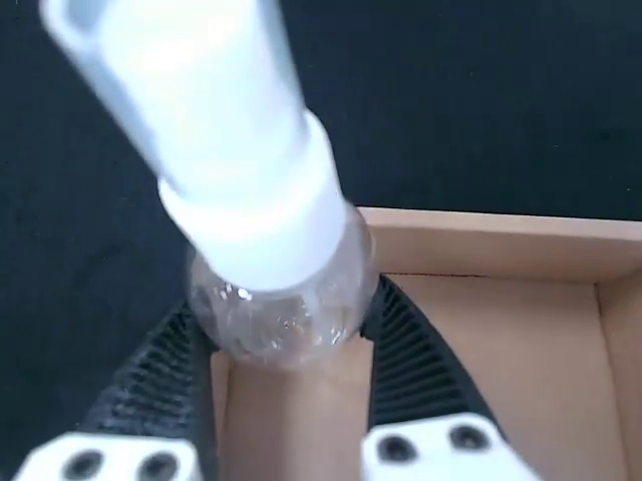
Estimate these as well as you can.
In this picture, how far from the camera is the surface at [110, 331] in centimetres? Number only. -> 18
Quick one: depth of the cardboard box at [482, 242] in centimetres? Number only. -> 16
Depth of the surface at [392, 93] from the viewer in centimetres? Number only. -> 22
